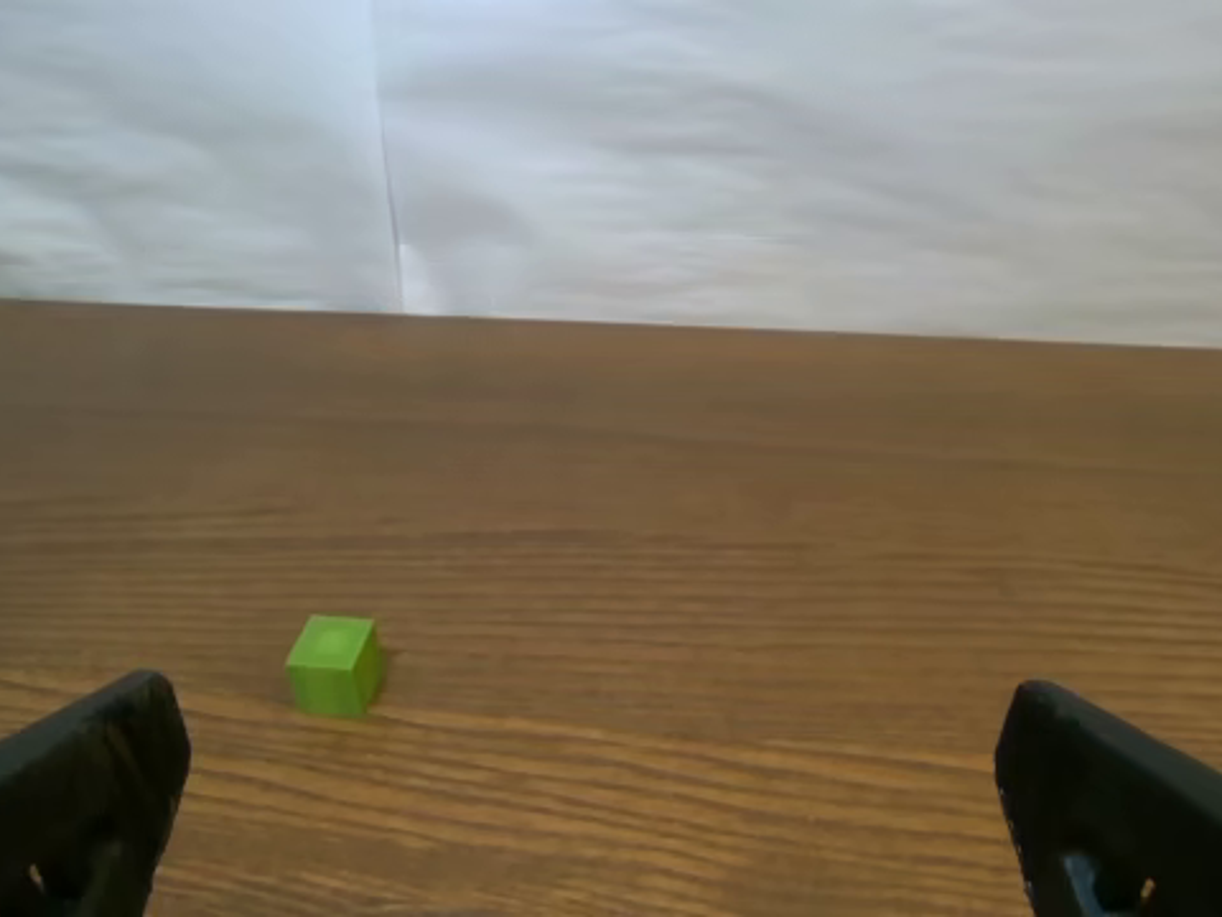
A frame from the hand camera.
(1) Suppose the fingers open to 80 millimetres. Is the green cube @ (x=332, y=663) too wide to slip between them?
Options: Yes | No
Solution: No
(2) Does the green cube @ (x=332, y=663) need to be pushed right or left to be horizontally centred in the photo?
Options: left | right
Solution: right
